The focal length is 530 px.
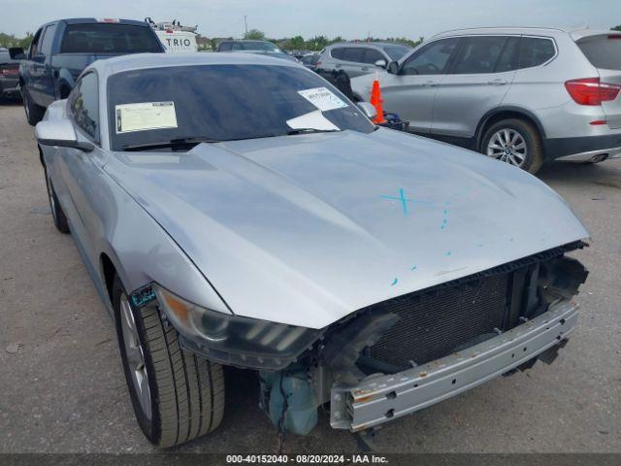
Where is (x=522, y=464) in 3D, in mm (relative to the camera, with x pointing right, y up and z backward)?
(848, -926, -2129)

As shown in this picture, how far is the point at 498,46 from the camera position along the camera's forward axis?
6531 millimetres

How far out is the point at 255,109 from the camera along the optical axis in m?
3.19

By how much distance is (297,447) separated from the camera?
2201mm

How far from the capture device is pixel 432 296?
1927 millimetres

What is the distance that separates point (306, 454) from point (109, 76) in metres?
2.42

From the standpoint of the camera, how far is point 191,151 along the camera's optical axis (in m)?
2.75

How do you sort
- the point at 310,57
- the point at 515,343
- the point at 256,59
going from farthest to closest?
the point at 310,57 → the point at 256,59 → the point at 515,343

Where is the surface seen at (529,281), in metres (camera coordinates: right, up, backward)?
(0.92, -0.20, -2.24)

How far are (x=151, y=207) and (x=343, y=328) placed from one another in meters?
0.91

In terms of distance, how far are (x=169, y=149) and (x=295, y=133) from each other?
76 cm

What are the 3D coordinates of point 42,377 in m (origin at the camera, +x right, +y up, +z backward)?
(-1.35, -0.73, -2.68)

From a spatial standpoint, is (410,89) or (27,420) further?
(410,89)

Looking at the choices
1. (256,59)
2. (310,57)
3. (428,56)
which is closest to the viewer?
(256,59)

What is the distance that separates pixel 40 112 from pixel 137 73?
8.40 m

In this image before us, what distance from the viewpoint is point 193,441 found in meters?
2.23

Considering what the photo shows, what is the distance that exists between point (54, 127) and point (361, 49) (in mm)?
9987

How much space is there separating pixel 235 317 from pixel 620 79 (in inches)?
227

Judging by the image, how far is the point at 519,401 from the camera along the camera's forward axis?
251 cm

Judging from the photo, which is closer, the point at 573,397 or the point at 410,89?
the point at 573,397

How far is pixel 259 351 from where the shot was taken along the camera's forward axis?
5.38ft

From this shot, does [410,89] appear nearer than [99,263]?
No

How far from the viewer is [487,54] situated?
21.7 ft
